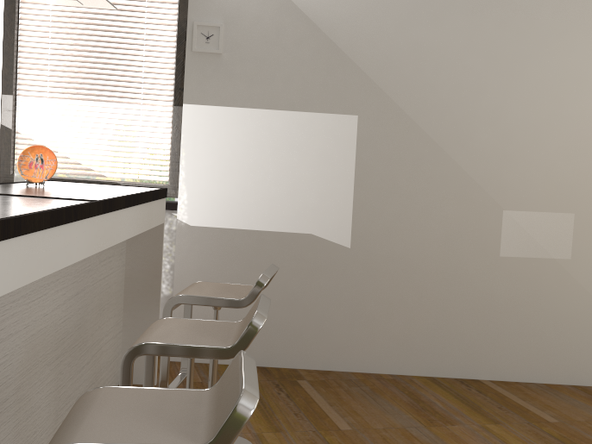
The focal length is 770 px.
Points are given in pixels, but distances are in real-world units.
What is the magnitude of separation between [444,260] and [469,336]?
528 millimetres

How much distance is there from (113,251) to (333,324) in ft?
5.16

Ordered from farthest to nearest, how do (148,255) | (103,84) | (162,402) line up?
(103,84)
(148,255)
(162,402)

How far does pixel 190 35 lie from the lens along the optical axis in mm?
4786

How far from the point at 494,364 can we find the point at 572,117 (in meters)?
1.66

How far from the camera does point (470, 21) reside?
15.7 feet

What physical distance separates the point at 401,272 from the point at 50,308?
97.9 inches

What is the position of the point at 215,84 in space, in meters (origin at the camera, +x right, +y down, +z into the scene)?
(-0.50, -0.85, 4.81)

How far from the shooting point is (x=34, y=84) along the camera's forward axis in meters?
5.11

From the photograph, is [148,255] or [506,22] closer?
[148,255]

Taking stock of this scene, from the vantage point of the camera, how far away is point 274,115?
4.82 m

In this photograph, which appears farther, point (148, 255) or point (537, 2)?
point (537, 2)

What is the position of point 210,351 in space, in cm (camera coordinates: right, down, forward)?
(-27, 40, 237)

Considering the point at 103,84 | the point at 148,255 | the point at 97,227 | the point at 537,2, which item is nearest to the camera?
the point at 97,227

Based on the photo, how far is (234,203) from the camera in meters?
4.86

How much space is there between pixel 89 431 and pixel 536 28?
4.08 meters

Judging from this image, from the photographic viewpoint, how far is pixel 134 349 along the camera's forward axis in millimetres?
2367

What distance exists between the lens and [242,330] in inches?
95.2

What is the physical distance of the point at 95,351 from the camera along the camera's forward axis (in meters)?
3.79

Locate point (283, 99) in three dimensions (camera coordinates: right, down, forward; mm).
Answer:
(-77, -766, 4814)

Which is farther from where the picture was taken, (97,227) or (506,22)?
(506,22)

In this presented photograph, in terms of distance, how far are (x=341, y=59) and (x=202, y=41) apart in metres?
0.87

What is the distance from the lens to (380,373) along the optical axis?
4946 mm
